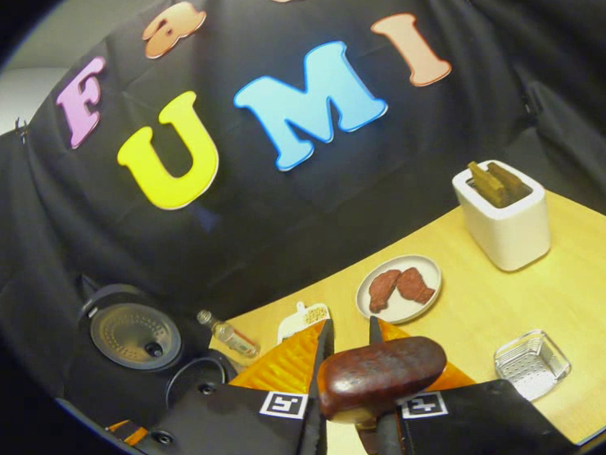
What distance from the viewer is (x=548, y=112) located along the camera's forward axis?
1.599 feet

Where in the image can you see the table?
[605, 297]

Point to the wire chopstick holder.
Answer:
(531, 364)

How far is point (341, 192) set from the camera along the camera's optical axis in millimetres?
721

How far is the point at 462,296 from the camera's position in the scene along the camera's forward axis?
41.6cm

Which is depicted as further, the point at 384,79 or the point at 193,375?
the point at 384,79

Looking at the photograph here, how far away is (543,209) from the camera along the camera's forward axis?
29.0cm

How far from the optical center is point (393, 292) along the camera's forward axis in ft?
1.766

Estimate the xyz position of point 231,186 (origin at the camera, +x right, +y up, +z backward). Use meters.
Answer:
(-0.205, 0.126, -0.713)

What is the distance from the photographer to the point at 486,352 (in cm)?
29.0

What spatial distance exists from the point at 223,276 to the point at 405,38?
40.71 inches

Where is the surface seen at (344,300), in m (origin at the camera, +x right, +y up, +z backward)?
(0.097, -0.207, -0.624)

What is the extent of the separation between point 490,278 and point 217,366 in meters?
0.556

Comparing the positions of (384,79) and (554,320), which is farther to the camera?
(384,79)

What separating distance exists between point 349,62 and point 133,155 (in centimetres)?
71.0

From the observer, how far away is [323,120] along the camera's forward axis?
65.1 centimetres

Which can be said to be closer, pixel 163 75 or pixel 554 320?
pixel 554 320

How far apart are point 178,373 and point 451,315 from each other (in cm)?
56.6

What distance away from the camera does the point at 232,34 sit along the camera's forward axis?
55.4cm
